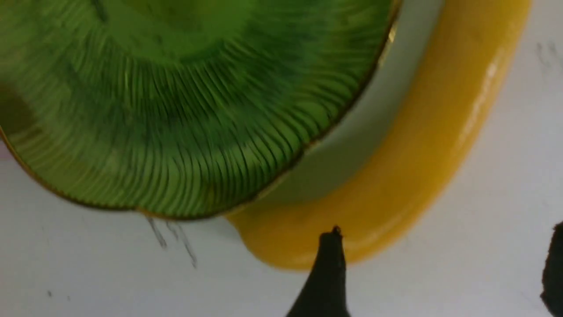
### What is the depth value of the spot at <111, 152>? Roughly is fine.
9 inches

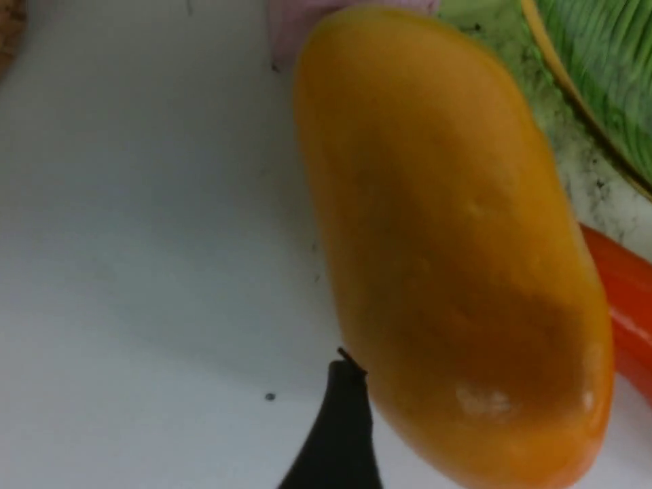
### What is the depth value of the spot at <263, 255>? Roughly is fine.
6 inches

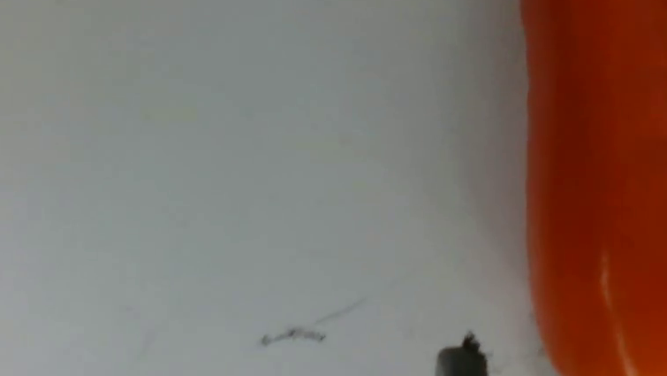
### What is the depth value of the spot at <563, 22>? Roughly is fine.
7 inches

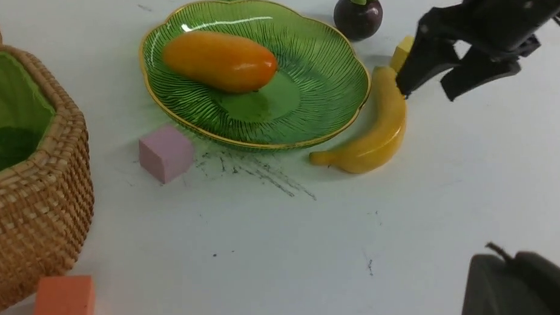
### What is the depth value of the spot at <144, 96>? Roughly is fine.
23 inches

